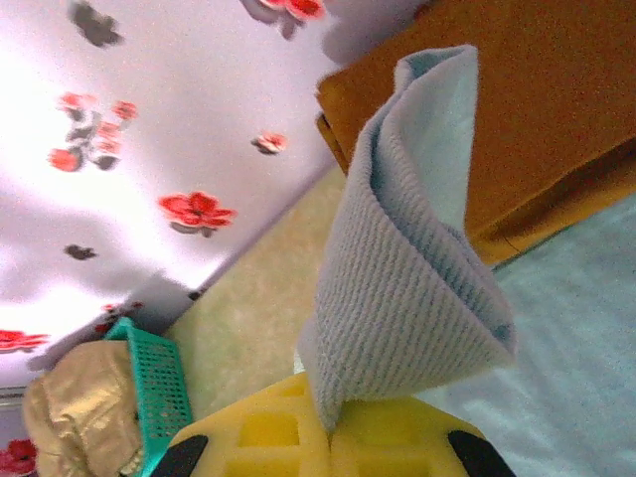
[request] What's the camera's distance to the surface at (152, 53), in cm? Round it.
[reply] 38
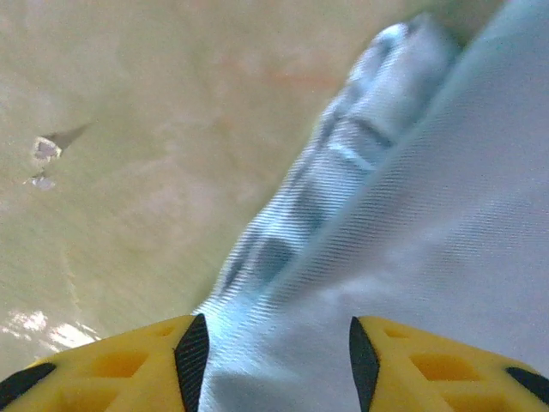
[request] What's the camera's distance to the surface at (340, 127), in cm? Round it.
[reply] 13
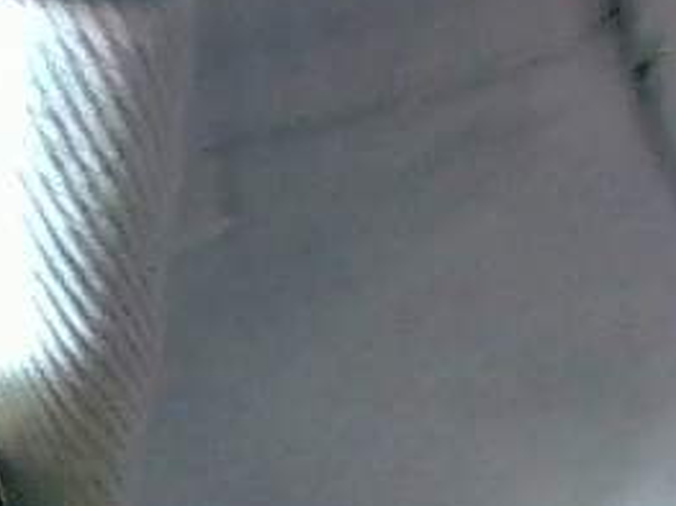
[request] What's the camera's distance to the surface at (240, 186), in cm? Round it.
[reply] 15
